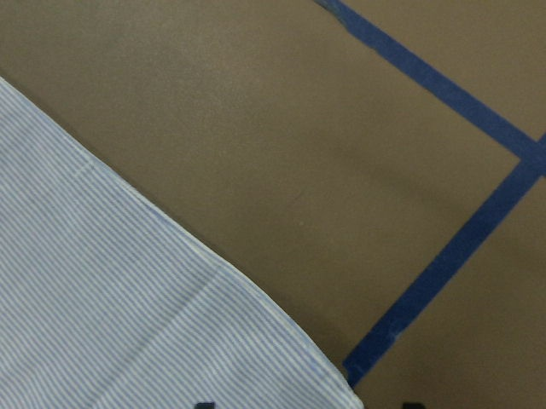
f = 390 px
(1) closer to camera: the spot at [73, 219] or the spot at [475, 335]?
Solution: The spot at [475, 335].
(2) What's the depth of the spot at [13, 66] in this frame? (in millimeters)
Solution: About 213 millimeters.
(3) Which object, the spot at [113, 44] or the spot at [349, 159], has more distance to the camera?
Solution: The spot at [113, 44].
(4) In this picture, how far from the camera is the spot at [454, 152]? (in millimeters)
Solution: About 171 millimeters.
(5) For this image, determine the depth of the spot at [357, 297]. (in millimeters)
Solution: About 166 millimeters.
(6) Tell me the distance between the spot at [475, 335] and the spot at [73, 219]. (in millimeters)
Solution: About 186 millimeters.
